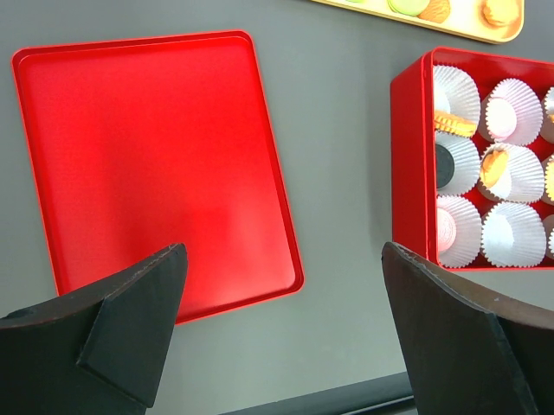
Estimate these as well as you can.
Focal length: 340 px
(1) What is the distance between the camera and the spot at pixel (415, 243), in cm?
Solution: 30.6 cm or so.
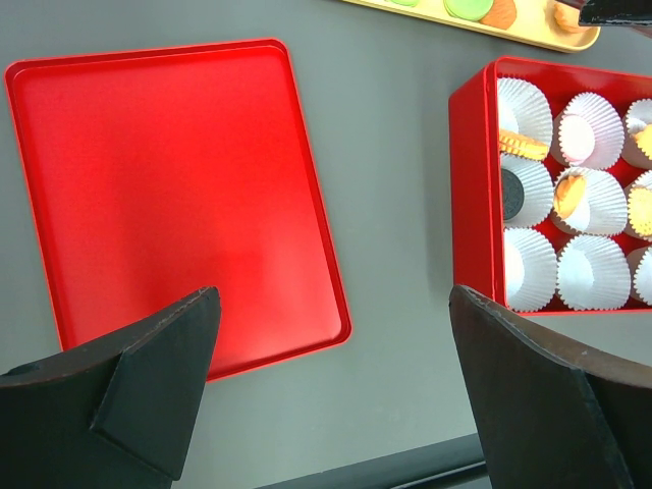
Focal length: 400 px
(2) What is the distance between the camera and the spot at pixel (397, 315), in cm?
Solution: 33.1 cm or so.
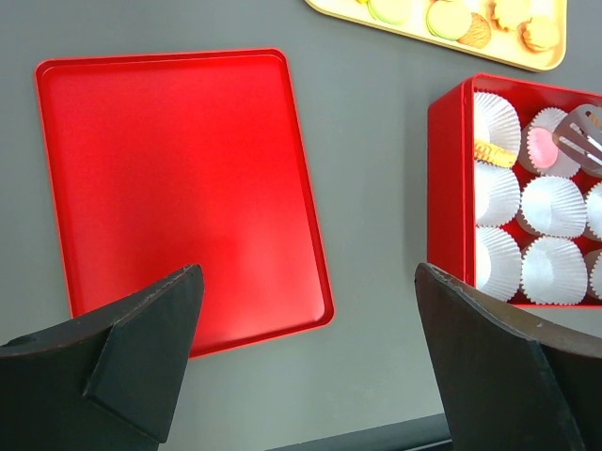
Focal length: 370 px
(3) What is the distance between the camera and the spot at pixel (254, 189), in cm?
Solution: 31.7 cm or so.
